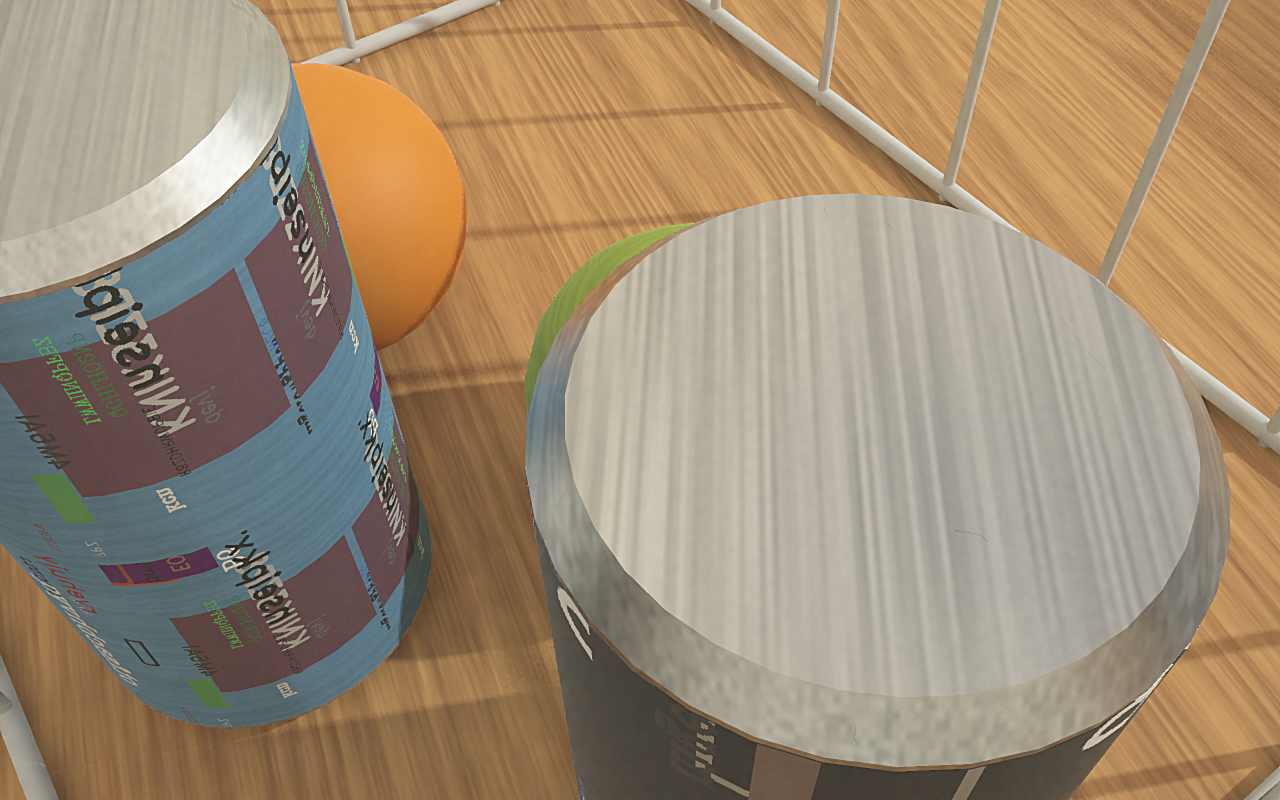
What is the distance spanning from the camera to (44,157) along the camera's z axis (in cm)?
13.3

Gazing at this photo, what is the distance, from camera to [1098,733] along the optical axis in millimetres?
97

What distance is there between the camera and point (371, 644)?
214 millimetres

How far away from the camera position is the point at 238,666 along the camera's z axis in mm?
195

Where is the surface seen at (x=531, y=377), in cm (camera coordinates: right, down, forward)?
(-2.0, -0.4, 21.6)

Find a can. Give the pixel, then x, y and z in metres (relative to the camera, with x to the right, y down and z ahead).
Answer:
[864,510], at (0.020, 0.010, 0.101)

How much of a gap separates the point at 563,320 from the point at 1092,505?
123mm

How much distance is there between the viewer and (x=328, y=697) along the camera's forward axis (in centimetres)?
21.5

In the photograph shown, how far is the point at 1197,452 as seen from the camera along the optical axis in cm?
10.5

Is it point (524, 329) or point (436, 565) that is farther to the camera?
point (524, 329)

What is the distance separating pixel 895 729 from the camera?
9.1cm

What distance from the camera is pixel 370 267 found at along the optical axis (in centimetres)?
23.5

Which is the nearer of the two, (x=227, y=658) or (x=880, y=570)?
(x=880, y=570)

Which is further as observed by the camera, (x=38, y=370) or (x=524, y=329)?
(x=524, y=329)

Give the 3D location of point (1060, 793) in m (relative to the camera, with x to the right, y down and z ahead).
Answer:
(0.040, 0.037, 0.111)

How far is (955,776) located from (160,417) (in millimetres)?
104

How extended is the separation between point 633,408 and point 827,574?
24mm

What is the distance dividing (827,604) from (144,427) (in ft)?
0.307
